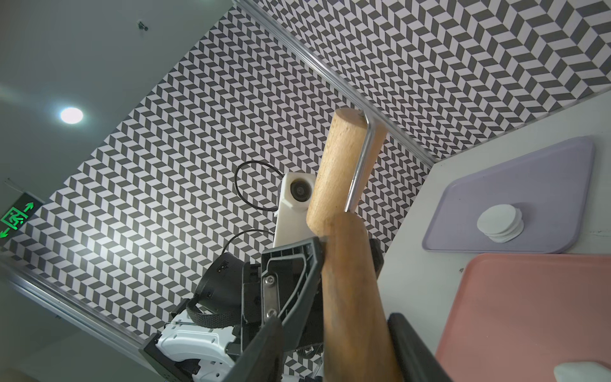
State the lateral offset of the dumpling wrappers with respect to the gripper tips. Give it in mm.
317 millimeters to the right
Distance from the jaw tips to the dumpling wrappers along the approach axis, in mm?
~259 millimeters
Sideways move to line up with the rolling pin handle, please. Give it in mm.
9 millimeters to the right
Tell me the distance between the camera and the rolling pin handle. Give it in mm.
~90 millimeters
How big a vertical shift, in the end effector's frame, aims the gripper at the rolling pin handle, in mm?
15 millimeters up
